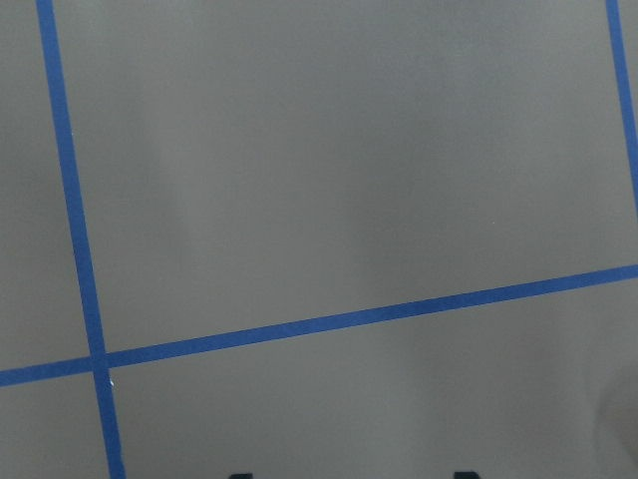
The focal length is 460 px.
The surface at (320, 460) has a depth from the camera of 12.7 inches.
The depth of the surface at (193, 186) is 12.2 inches.
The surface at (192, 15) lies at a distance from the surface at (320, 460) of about 12.4 inches.
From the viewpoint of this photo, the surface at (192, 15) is 12.2 inches away.
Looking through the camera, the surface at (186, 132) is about 12.2 inches away.
